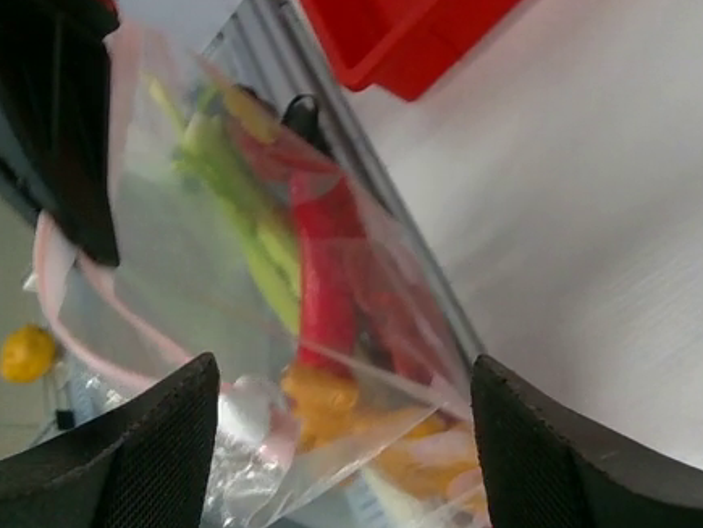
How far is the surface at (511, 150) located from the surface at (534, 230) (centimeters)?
6.4 centimetres
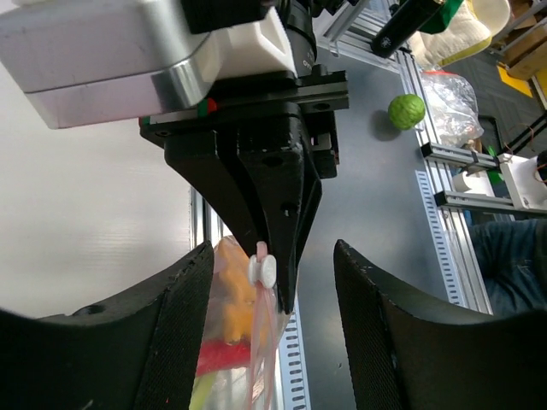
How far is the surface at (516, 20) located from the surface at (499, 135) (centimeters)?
125.7 centimetres
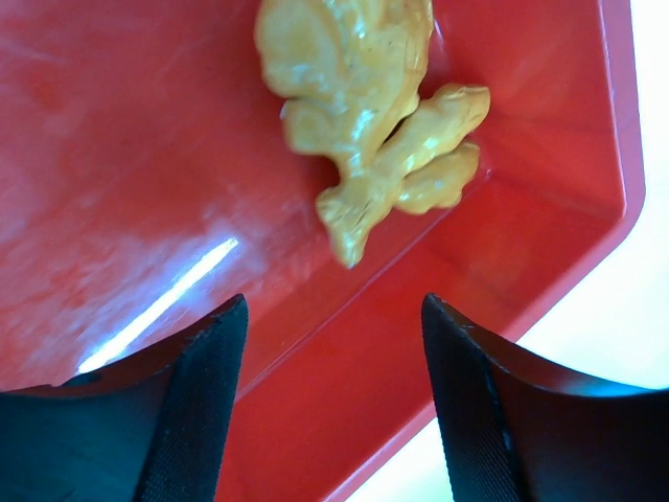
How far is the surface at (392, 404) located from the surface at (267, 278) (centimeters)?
8.4 centimetres
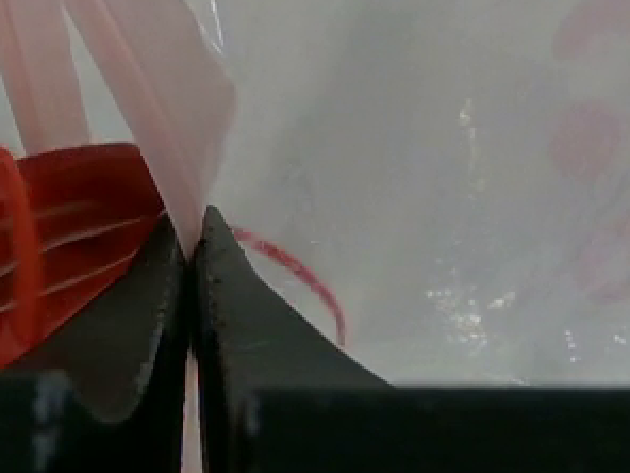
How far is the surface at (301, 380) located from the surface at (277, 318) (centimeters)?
1.8 centimetres
